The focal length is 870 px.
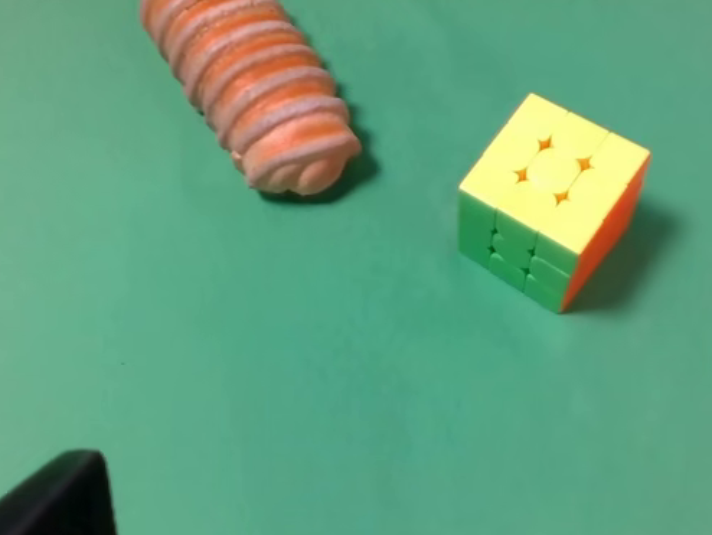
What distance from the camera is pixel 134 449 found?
0.332m

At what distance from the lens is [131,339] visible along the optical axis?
35.6 cm

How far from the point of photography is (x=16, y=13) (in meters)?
0.438

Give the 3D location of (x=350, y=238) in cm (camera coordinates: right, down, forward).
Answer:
(-0.2, -1.2, 36.8)

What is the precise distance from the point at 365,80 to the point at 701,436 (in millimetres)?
208

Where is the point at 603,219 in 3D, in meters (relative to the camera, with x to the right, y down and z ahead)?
(0.085, -0.016, 0.300)

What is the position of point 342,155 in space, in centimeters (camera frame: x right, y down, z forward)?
(-0.6, -4.6, 36.1)

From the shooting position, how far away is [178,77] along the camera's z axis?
0.386 metres

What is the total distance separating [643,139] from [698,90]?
35 mm

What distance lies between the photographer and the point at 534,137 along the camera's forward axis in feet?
1.030

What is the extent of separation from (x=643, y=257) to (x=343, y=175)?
130mm

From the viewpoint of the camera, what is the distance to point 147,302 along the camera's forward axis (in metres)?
0.363

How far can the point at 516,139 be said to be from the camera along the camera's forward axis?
31.5 centimetres

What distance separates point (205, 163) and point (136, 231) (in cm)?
4.3

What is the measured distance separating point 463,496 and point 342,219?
0.127 m

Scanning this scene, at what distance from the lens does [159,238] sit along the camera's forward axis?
14.84 inches

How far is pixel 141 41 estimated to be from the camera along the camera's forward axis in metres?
0.423

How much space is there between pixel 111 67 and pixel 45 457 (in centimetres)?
18.6
